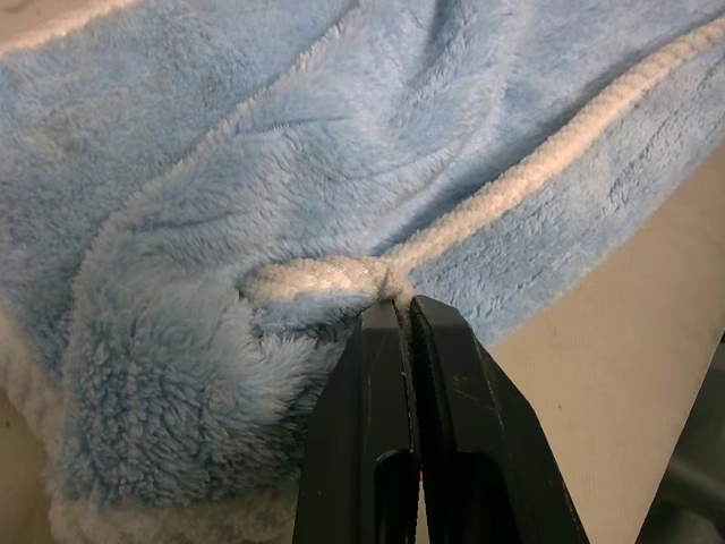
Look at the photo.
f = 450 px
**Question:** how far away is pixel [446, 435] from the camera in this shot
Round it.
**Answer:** 6 centimeters

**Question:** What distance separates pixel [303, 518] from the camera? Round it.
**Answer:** 5 centimeters

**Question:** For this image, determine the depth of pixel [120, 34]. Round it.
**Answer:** 12 centimeters

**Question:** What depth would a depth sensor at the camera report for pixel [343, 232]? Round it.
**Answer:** 10 centimeters

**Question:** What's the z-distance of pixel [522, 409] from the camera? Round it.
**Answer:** 7 centimeters

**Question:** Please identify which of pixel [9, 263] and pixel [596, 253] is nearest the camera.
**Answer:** pixel [9, 263]

